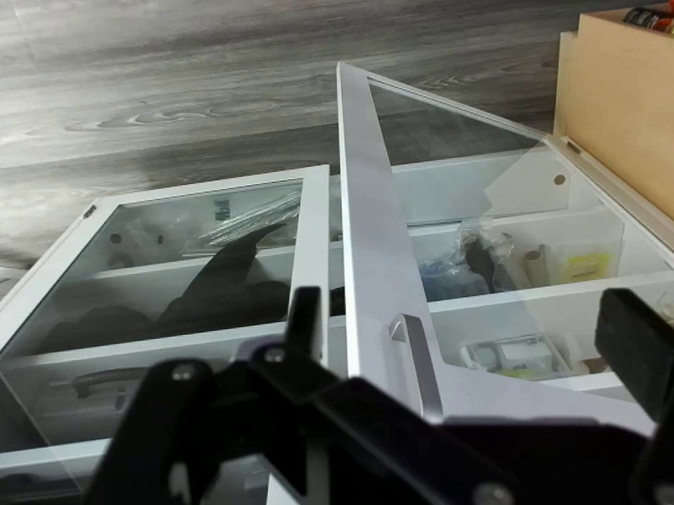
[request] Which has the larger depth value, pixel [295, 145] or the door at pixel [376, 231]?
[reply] pixel [295, 145]
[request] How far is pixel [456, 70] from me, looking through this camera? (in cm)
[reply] 132
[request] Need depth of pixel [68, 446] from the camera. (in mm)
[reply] 712
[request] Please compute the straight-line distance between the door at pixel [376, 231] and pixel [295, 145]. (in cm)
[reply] 98
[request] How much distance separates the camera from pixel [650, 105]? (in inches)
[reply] 37
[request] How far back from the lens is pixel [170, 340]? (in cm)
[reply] 88
